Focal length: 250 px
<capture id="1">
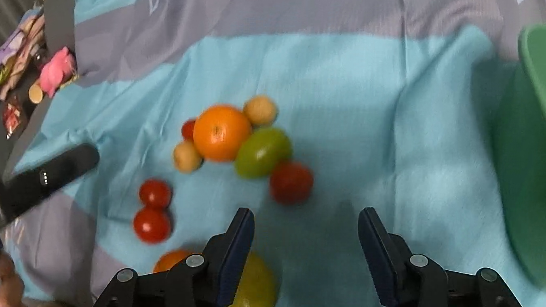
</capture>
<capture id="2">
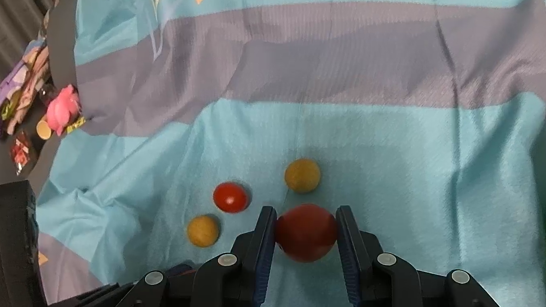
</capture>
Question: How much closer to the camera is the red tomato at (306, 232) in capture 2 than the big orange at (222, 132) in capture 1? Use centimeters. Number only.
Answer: 6.1

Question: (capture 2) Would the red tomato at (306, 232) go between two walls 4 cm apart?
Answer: yes

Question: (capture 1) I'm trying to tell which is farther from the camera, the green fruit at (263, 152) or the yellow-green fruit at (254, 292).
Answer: green fruit

